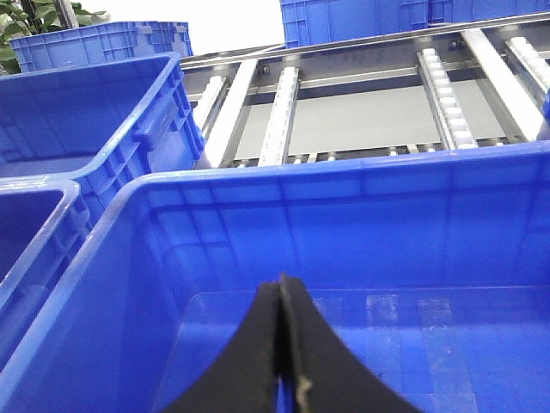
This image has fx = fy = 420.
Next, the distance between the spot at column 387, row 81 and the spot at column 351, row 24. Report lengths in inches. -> Roughly 15.4 inches in a straight line.
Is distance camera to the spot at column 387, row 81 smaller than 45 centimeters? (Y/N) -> N.
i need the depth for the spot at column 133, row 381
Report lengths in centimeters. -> The camera is 35.7 centimeters from the spot at column 133, row 381.
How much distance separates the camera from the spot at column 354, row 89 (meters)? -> That's 0.936 meters.
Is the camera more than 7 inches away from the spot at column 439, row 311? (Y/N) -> Y.
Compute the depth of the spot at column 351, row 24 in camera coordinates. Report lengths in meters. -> 1.219 meters, roughly.
